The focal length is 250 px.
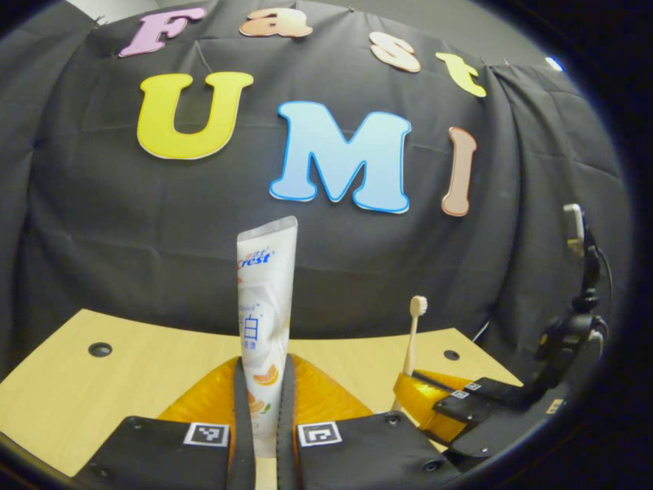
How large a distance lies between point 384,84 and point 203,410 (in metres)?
0.990

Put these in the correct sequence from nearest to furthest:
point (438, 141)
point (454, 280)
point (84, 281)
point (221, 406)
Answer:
point (221, 406) → point (84, 281) → point (438, 141) → point (454, 280)

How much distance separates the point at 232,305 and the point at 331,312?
315mm

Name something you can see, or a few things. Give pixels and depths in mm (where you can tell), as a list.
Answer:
- toothbrush (414, 332)
- black cloth wall (94, 231): 524 mm
- wooden desktop (133, 378): 298 mm
- toothpaste (266, 308): 104 mm
- dark stand (578, 301)

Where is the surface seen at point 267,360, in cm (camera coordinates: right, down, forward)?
(-2.4, 6.1, 10.1)

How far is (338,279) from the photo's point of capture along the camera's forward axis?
763 millimetres

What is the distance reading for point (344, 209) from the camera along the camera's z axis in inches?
28.94

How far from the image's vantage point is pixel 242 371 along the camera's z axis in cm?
10.3

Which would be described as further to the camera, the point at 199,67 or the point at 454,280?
the point at 454,280

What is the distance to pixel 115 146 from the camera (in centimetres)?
51.0

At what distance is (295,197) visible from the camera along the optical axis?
0.705m

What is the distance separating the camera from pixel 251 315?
0.339 ft

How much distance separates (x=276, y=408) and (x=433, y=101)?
3.471 ft

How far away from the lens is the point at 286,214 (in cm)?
71.5

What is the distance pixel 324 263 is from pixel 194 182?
474 mm

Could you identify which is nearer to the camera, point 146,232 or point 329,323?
point 146,232

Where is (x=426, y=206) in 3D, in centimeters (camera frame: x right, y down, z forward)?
(34.7, -14.3, 79.0)

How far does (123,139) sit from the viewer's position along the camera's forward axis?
0.517 m
